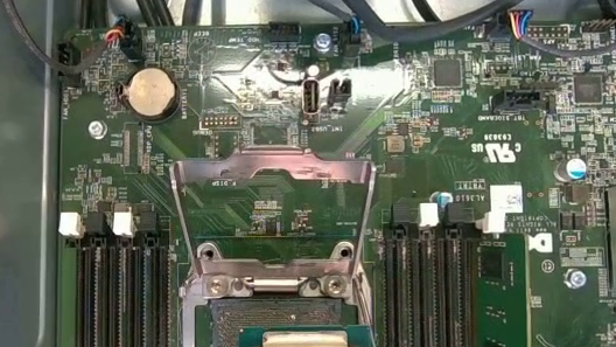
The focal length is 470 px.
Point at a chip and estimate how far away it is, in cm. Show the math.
Pixel: (589, 83)
Opposite edges: (588, 74), (588, 104)
Apparent size = 104 − 74 = 30 px
True size ≈ 1.3 cm
Depth = focal length × true size ÷ apparent size = 470 × 1.3 ÷ 30 = 20.4 cm
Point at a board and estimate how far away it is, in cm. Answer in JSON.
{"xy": [420, 115], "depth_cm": 19.1}
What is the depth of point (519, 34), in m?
0.174
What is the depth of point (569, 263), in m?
0.186
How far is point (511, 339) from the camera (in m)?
0.158
